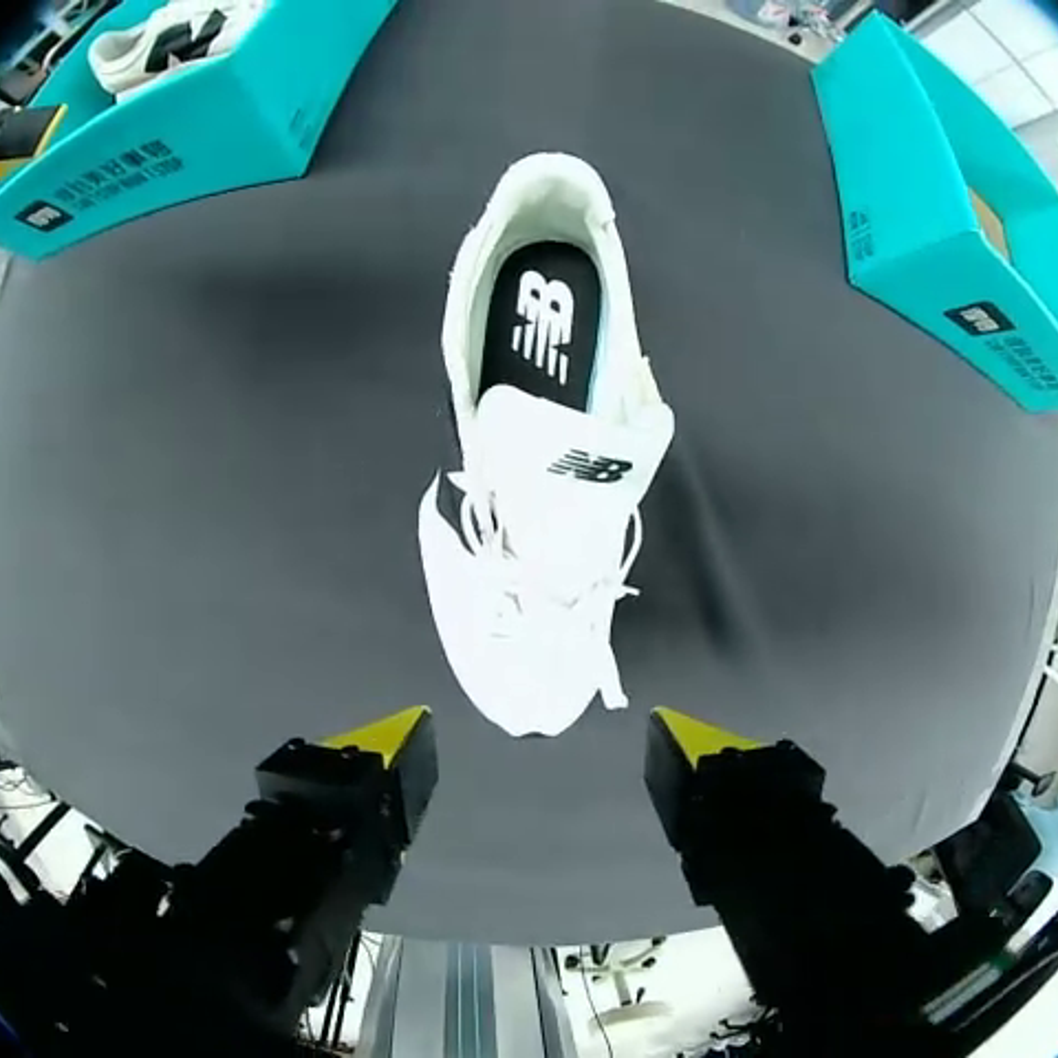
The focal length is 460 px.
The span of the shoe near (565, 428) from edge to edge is 80 mm.
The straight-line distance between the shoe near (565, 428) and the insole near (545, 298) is 100 mm.
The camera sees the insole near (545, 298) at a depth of 214 mm.
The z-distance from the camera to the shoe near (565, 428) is 160 mm.
